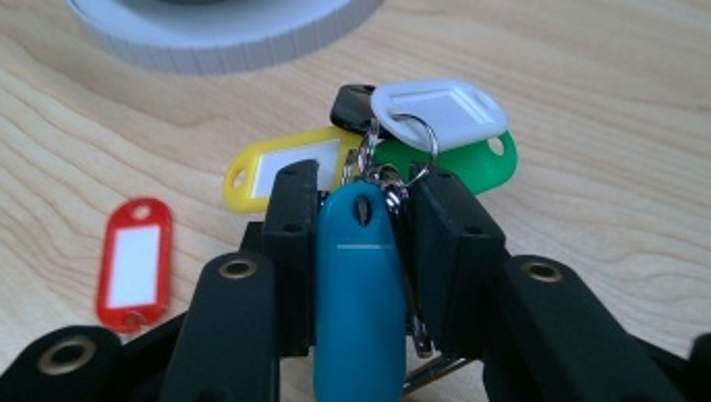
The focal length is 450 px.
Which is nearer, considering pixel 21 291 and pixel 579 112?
pixel 21 291

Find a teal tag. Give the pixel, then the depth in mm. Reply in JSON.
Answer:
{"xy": [359, 299], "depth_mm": 84}

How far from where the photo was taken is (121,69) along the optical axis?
187 millimetres

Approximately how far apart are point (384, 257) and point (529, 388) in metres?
0.03

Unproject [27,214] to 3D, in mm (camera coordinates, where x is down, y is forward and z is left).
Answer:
(5, 154, 118)

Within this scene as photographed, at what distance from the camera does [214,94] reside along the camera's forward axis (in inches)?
7.06

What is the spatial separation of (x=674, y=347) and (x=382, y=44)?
0.14m

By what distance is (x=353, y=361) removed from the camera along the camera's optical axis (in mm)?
85

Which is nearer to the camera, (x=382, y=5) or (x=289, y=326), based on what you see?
(x=289, y=326)

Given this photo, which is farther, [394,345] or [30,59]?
[30,59]

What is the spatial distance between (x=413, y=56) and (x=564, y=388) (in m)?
0.16

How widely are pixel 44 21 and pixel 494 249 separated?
234mm

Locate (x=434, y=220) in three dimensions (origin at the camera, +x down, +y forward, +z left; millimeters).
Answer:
(4, 83, -14)

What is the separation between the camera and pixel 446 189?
0.300ft

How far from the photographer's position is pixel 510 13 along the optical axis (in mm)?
199

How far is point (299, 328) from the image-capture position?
81 millimetres

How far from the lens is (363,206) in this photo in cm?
9.0

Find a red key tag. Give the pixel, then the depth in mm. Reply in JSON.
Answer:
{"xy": [135, 260], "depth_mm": 141}

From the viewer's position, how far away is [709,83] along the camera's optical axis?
0.587 feet
